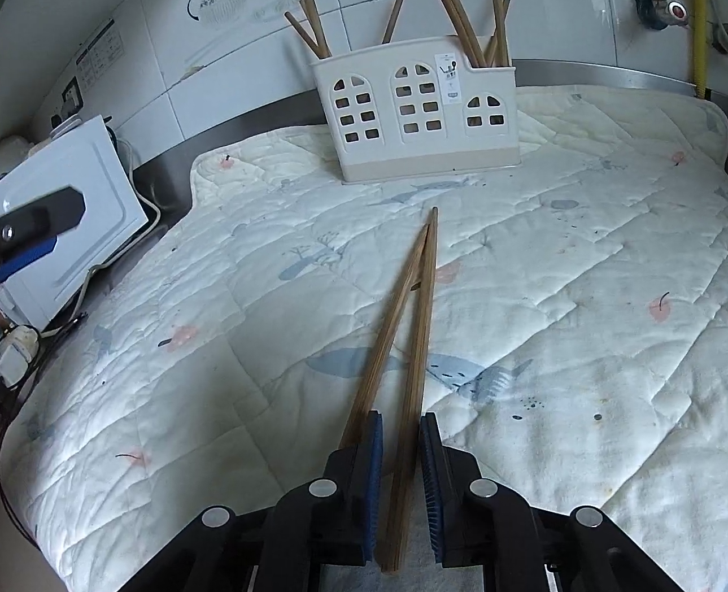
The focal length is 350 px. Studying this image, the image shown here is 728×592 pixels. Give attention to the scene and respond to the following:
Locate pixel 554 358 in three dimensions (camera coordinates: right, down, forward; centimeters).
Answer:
(8.0, 2.5, 12.9)

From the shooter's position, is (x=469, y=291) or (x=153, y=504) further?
(x=469, y=291)

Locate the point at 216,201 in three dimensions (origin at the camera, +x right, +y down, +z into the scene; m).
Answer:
(-0.226, -0.147, 0.485)

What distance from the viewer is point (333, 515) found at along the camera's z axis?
2.63 inches

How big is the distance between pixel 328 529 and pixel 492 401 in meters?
0.085

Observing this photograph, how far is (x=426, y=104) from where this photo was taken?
0.955 feet

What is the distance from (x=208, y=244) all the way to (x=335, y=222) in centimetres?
15.5

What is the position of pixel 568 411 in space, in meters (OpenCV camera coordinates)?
(0.076, 0.042, 0.108)

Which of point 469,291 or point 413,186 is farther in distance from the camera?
point 413,186

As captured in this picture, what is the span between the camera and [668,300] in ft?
0.430

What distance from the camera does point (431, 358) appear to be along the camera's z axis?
0.149 m

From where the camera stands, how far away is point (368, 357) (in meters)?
0.159

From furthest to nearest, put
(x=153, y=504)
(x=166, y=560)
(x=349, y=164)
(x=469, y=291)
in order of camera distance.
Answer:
(x=349, y=164)
(x=469, y=291)
(x=153, y=504)
(x=166, y=560)

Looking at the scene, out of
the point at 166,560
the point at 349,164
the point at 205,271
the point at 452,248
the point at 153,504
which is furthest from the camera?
the point at 349,164

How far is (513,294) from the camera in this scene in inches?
6.60

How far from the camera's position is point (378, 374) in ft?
0.485

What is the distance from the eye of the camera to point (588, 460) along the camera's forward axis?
0.091 metres

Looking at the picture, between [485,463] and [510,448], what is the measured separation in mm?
11

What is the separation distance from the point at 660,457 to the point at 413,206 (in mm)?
247

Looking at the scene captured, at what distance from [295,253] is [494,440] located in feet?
0.659

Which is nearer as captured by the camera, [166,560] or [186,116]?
[166,560]

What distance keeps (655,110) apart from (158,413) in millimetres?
548

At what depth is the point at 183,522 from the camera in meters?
0.111
